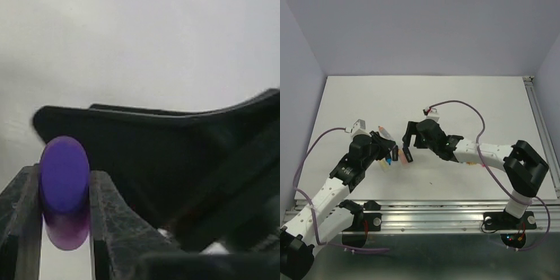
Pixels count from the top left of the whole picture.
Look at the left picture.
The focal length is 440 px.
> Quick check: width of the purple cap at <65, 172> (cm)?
~1.4 cm
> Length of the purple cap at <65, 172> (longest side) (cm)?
~3.5 cm
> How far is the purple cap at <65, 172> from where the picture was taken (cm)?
~12.7 cm
